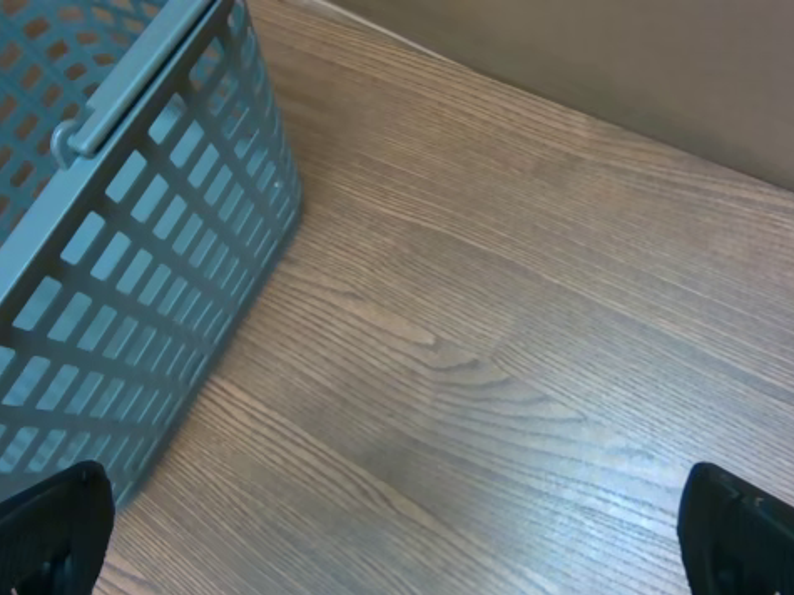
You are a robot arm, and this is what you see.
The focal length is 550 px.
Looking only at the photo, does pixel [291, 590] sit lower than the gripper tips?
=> yes
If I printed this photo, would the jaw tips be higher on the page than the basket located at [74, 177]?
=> no
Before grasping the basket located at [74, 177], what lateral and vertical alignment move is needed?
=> 0.130 m left, 0.020 m up
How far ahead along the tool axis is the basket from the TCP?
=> 0.154 m
